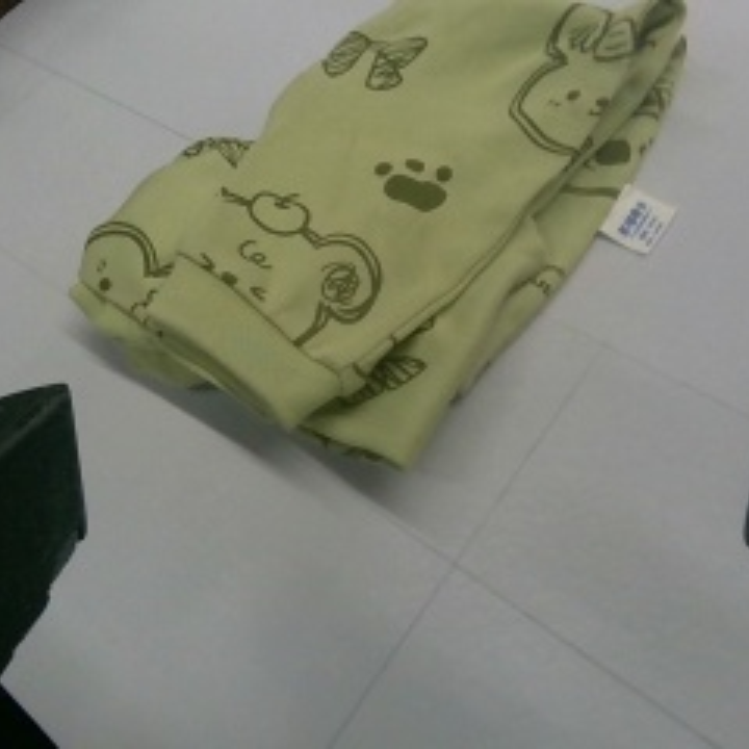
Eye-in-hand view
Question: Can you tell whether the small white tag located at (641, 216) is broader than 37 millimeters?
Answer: No

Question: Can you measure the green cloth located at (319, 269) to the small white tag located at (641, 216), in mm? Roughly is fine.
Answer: Approximately 126 millimeters

